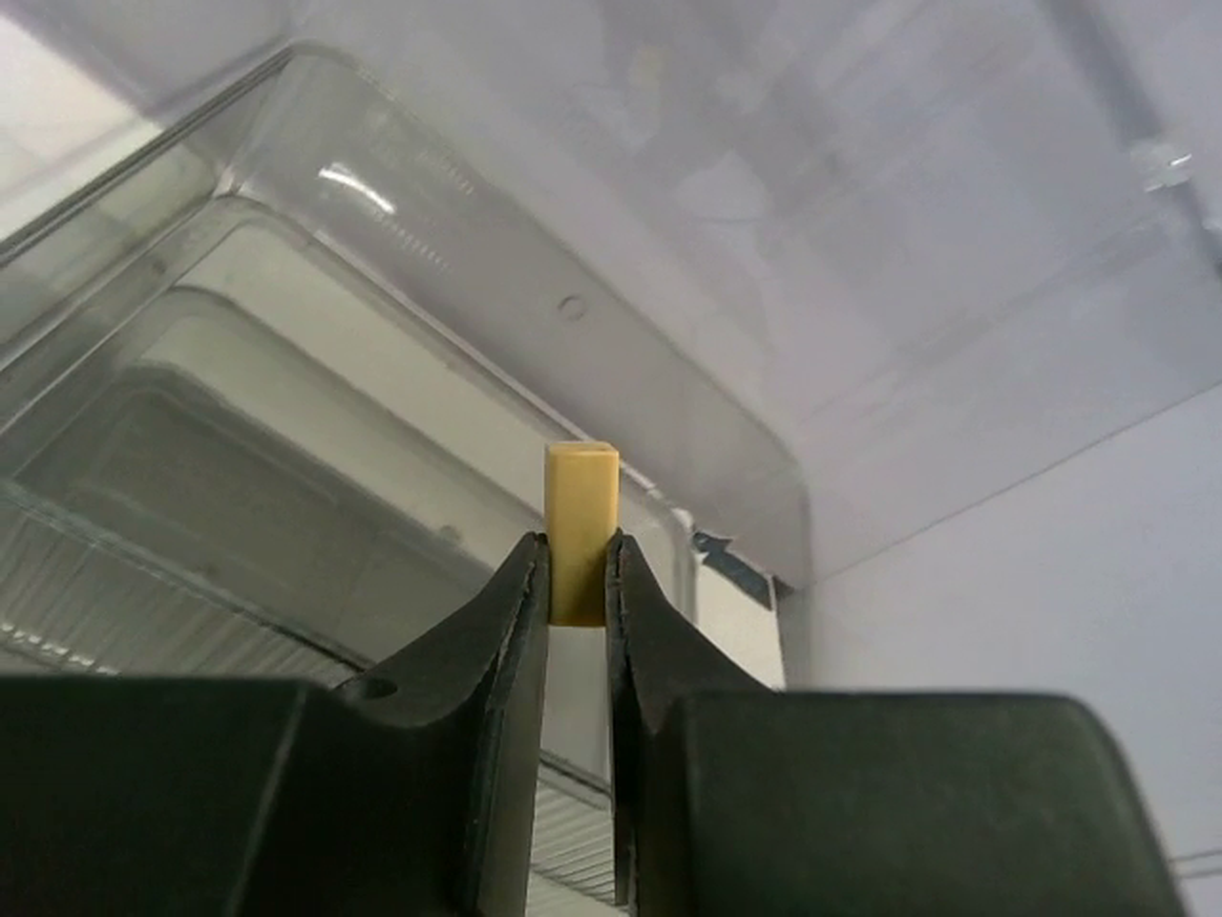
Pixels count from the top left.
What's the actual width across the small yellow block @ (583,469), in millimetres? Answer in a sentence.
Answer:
For the small yellow block @ (583,469), the width is 12 mm.
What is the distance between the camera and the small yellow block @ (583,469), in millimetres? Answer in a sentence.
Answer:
The distance from the camera to the small yellow block @ (583,469) is 138 mm.
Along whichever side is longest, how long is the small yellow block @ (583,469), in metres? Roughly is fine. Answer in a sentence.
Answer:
In real life, the small yellow block @ (583,469) is about 0.03 m long.
